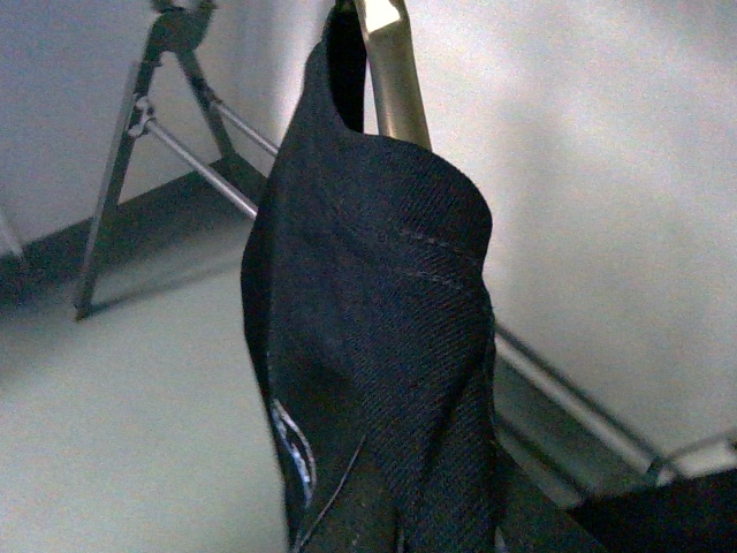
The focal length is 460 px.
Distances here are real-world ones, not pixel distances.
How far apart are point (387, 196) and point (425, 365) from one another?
0.089 ft

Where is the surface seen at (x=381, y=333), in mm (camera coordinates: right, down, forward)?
(2, 8, 69)

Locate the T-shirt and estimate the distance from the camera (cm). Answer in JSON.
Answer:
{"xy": [380, 324], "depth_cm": 7.0}

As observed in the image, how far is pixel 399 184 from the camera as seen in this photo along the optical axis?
72 mm

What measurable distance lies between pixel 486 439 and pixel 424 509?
13 millimetres

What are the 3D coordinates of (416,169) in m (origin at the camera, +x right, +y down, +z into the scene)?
(0.008, -0.018, 0.073)

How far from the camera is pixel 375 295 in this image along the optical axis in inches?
2.83

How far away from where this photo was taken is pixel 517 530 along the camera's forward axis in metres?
0.06

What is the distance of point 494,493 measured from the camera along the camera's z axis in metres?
0.06

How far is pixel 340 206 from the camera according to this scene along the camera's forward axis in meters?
0.08

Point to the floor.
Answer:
[128,438]

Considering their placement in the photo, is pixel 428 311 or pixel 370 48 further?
pixel 370 48

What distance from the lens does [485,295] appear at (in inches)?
2.77

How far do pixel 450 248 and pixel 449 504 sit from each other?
36 mm

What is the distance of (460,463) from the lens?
6.5cm

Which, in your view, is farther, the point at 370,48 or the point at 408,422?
the point at 370,48

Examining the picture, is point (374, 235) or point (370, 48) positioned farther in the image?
point (370, 48)

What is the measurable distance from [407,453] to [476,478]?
10 mm

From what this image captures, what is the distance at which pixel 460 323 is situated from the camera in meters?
0.07
